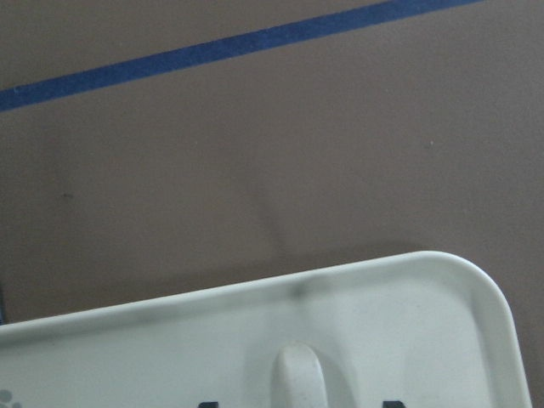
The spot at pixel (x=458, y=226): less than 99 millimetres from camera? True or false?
False.

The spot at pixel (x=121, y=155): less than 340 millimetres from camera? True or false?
True.

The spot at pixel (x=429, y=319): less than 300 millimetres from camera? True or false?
True.

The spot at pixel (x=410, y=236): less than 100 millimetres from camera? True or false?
False.

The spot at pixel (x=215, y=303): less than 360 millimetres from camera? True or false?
True.

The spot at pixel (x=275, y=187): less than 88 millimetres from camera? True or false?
False.

